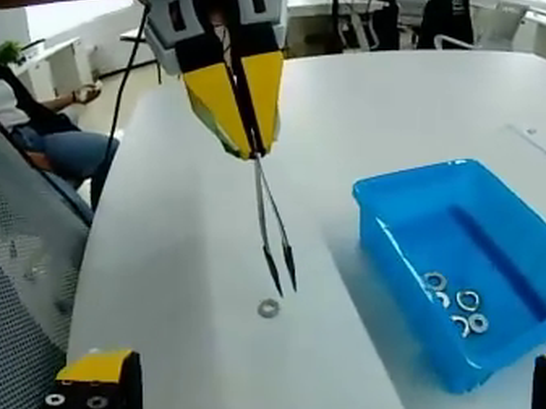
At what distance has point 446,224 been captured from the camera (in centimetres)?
27.4

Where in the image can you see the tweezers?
[271, 257]

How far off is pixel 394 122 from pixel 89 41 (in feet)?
15.089

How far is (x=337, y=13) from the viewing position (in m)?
1.732

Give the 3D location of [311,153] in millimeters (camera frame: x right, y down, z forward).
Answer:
(45, -61, 401)

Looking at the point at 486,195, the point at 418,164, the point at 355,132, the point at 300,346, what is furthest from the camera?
the point at 355,132

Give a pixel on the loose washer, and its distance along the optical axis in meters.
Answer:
(271, 310), 0.237 meters

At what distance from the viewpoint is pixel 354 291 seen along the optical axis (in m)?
0.240

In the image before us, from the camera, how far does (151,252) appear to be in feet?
0.986

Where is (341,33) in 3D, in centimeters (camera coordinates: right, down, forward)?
(44.0, -122.4, 218.9)

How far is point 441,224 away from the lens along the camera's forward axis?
0.275 metres

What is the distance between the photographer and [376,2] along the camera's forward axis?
194.3 centimetres

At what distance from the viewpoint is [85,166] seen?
1.075m

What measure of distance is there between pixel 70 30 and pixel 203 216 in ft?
15.431

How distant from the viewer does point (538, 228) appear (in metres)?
0.194

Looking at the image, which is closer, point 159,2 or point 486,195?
point 159,2

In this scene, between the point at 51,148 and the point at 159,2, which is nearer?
the point at 159,2

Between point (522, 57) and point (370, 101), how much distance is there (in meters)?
0.712

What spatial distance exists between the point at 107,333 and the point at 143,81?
3.814m

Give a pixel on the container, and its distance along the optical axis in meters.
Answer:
(488,265), 0.232 meters
